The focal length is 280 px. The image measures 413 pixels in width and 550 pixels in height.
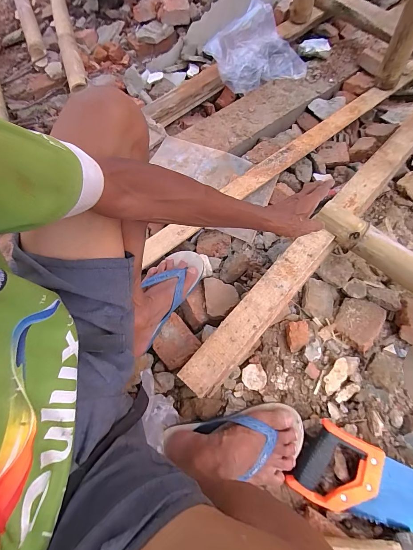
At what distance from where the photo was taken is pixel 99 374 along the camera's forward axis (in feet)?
1.282

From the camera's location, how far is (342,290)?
68.8 cm

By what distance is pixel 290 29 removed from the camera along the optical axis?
937 millimetres

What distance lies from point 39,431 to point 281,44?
3.925ft

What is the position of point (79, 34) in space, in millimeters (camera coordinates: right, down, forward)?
(-503, -952, 972)

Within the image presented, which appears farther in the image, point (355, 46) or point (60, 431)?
point (355, 46)

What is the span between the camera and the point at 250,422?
1.713ft

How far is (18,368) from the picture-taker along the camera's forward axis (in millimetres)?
261

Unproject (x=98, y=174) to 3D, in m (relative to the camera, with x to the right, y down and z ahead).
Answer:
(-0.109, -0.103, 0.269)

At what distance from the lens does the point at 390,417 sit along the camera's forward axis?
0.574m

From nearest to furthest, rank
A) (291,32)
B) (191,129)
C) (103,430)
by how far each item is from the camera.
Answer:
1. (103,430)
2. (191,129)
3. (291,32)

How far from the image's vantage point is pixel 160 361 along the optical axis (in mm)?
627

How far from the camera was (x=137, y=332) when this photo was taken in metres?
0.563

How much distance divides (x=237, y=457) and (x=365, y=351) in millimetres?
353

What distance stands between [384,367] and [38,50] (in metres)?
1.398

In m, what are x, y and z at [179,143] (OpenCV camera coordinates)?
(-0.083, -0.404, 0.801)

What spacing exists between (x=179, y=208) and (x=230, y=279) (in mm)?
341

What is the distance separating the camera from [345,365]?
23.81 inches

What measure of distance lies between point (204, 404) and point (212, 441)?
0.084m

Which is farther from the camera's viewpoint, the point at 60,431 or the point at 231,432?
the point at 231,432

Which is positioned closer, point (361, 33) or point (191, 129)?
point (191, 129)

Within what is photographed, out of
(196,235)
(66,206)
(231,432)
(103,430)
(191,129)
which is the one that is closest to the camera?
(66,206)

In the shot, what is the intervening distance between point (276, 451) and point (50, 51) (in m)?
1.439
